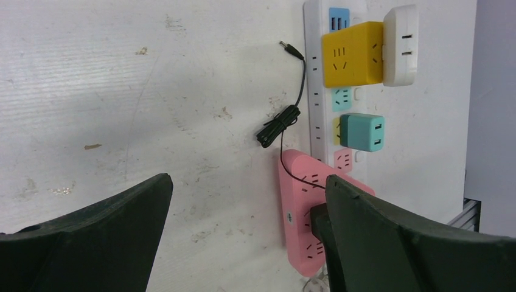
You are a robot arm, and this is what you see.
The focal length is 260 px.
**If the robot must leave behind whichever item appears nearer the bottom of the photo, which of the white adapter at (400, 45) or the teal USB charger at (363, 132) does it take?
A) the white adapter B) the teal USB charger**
A

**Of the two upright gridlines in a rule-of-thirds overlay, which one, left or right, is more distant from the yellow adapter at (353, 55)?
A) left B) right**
A

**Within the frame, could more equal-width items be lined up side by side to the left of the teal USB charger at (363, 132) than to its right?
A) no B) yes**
B

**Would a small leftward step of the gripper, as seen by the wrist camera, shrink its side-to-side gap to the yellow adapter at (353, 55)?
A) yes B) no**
B

